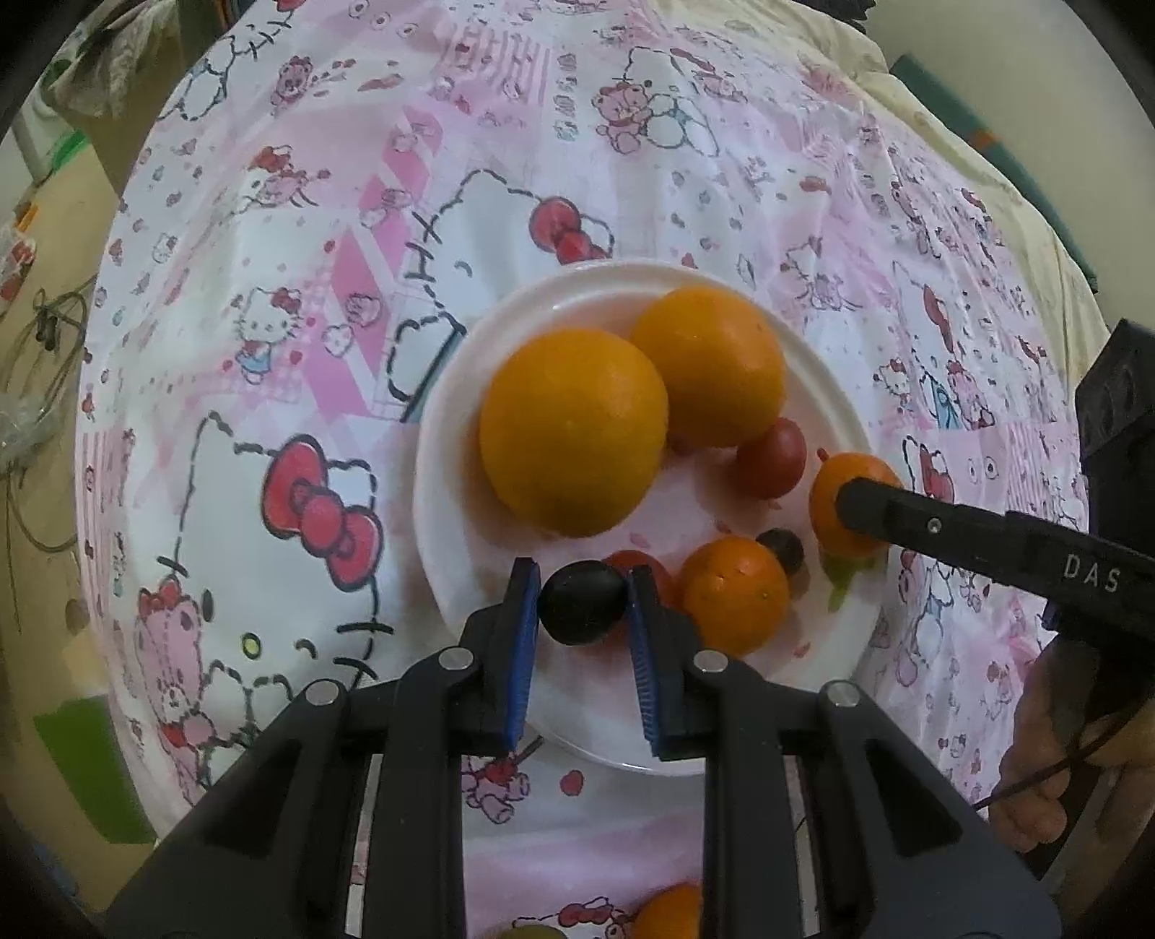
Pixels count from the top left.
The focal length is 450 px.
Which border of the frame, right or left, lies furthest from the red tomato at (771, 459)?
left
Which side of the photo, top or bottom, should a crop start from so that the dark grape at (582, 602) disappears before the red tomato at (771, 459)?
bottom
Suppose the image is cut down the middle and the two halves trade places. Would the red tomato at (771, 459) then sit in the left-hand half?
yes
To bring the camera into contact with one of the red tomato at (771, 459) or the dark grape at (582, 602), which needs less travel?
the dark grape
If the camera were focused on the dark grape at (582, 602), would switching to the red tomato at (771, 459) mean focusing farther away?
yes
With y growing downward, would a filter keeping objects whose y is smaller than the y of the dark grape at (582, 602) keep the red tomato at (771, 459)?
yes
